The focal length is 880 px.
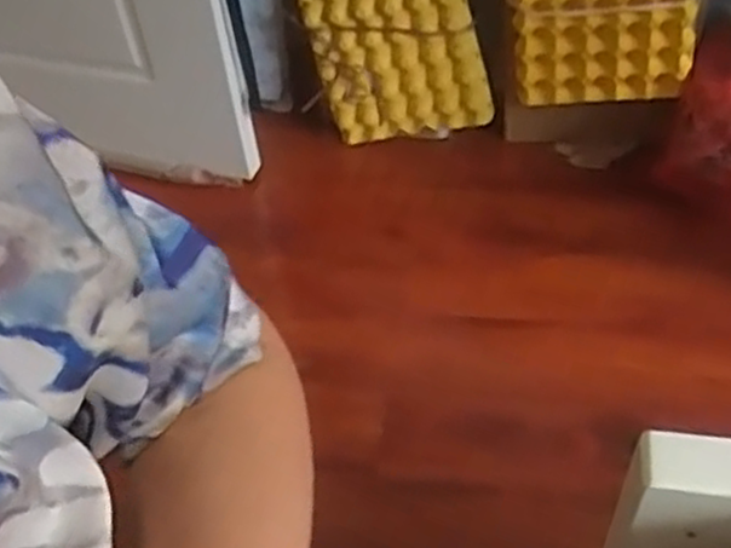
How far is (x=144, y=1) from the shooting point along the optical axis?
1.380 metres

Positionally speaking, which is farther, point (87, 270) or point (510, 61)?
point (510, 61)

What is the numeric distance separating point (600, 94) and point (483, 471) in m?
0.715

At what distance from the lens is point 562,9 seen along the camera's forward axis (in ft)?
4.642

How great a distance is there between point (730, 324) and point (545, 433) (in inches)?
14.71

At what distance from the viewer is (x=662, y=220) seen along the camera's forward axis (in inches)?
58.21

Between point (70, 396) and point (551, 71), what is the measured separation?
1.343 m

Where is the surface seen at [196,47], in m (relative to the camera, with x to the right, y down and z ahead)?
(-0.268, -0.360, 1.406)

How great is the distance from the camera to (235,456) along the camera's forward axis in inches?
13.49

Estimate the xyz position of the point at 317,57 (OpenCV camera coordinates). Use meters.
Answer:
(-0.086, -0.391, 1.590)

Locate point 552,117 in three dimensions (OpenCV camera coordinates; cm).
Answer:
(33.4, -27.9, 156.2)

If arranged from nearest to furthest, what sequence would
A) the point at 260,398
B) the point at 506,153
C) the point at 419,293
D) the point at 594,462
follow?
1. the point at 260,398
2. the point at 594,462
3. the point at 419,293
4. the point at 506,153

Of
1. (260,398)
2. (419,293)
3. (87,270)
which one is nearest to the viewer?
(87,270)

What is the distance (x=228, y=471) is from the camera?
1.112 ft

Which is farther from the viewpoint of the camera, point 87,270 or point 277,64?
point 277,64

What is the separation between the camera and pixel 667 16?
1.385 metres

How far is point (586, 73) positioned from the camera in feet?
4.847

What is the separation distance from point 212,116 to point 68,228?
1.243m

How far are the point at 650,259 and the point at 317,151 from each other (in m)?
0.649

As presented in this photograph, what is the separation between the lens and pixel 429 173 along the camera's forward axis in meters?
1.625

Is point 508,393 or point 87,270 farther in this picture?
point 508,393

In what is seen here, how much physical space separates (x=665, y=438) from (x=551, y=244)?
2.814ft

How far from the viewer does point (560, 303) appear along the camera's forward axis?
138.4 cm
